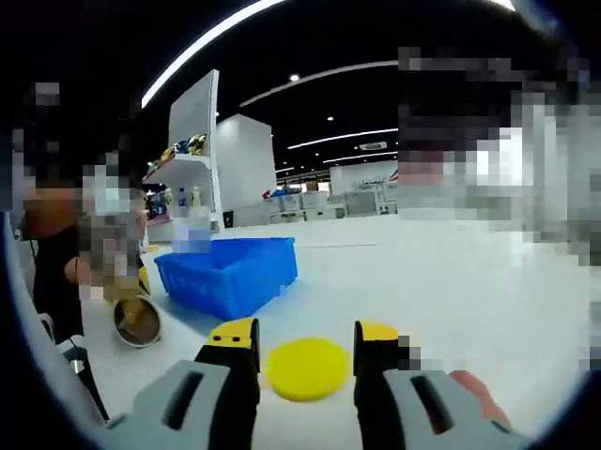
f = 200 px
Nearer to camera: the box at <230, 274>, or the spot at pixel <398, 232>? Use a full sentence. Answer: Between the box at <230, 274> and the spot at pixel <398, 232>, the lens is nearest to the box at <230, 274>.
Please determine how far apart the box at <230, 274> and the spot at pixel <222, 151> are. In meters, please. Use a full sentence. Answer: Taking depth into account, the box at <230, 274> and the spot at pixel <222, 151> are 3.21 m apart.
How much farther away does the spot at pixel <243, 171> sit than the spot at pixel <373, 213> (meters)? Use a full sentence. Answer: How much farther the spot at pixel <243, 171> is than the spot at pixel <373, 213> from the camera: 0.49 m.
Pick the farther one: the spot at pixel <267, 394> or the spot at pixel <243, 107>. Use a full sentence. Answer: Comparing the spot at pixel <243, 107> and the spot at pixel <267, 394>, the more distant object is the spot at pixel <243, 107>.
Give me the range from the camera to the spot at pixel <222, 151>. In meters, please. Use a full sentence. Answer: The distance between the lens and the spot at pixel <222, 151> is 2.81 m.
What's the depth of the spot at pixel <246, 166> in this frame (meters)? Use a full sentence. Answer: Along the camera's viewing axis, the spot at pixel <246, 166> is 2.86 m out.
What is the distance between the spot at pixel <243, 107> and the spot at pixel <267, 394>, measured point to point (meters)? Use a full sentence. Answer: The real-world distance between the spot at pixel <243, 107> and the spot at pixel <267, 394> is approximately 3.85 m.
